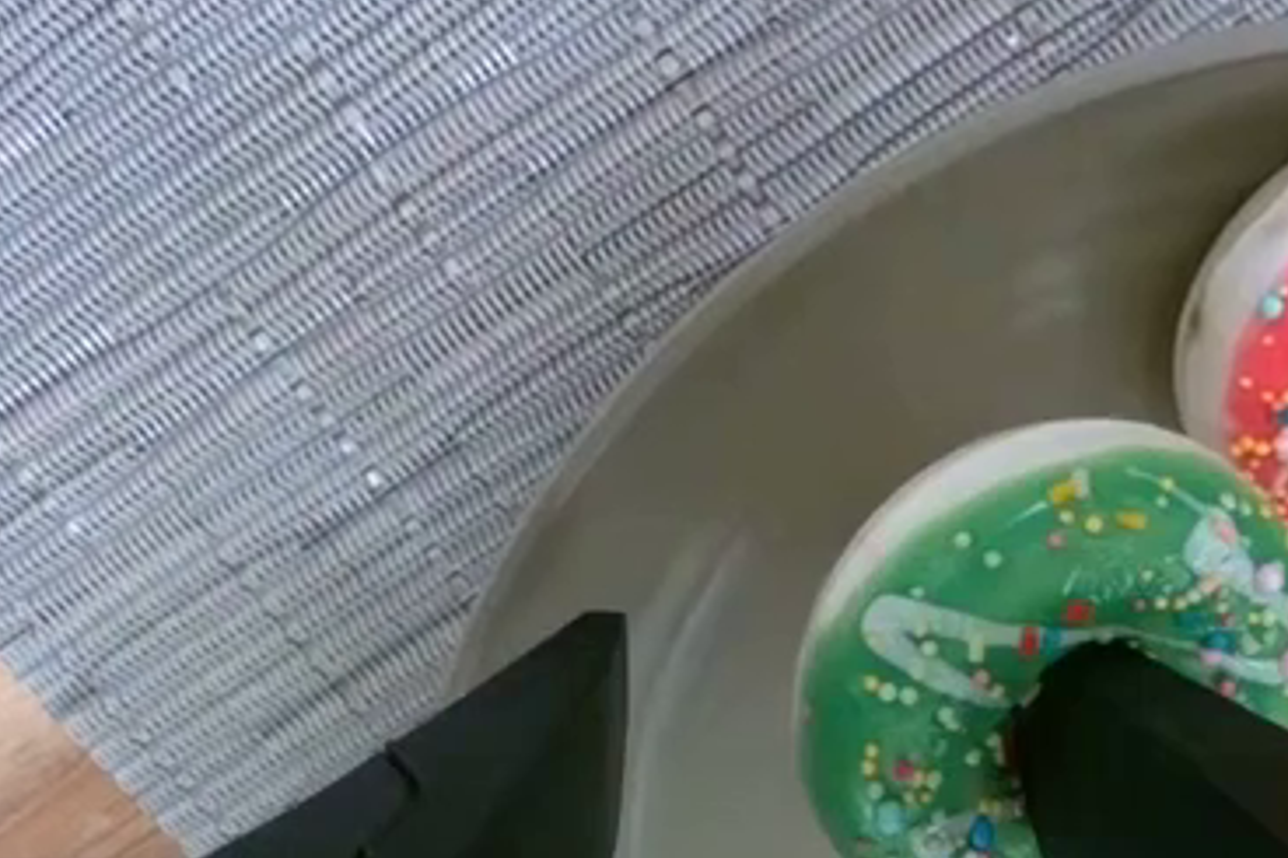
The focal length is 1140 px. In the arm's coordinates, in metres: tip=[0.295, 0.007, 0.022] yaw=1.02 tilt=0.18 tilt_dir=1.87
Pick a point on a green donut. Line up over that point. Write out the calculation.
Green donut: at (946, 691)
Going straight down, the gripper lands at: (831, 666)
Error right in the image ≈ 0.008 m
Error up in the image ≈ 0.002 m
Image right, in the arm's axes = (cos(yaw), sin(yaw)) = (cos(1.02), sin(1.02)) = (0.523, 0.852)
Image up, in the arm's axes = (-sin(yaw), cos(yaw)) = (-0.852, 0.523)
Move = error right · image right + error up · image up = 0.008 · (0.523, 0.852) + 0.002 · (-0.852, 0.523) = (0.002, 0.008) m
Target = tip + move = (0.295, 0.007) + (0.002, 0.008) = (0.297, 0.015) m
Distance to move = √(0.002² + 0.008²) = 0.008 m
Lined up before the move (within 0.02 m)? 0.008 < 0.02, so yes
